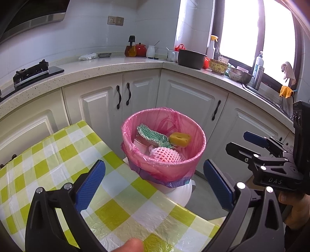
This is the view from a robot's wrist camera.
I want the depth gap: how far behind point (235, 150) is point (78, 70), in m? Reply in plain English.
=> In this image, point (78, 70) is behind point (235, 150) by roughly 0.19 meters.
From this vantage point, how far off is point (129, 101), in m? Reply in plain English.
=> Point (129, 101) has a depth from the camera of 0.65 meters.
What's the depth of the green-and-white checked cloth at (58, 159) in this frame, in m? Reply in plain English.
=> In this image, the depth of the green-and-white checked cloth at (58, 159) is roughly 0.26 meters.
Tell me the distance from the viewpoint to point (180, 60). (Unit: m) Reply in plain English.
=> The depth of point (180, 60) is 0.63 meters.
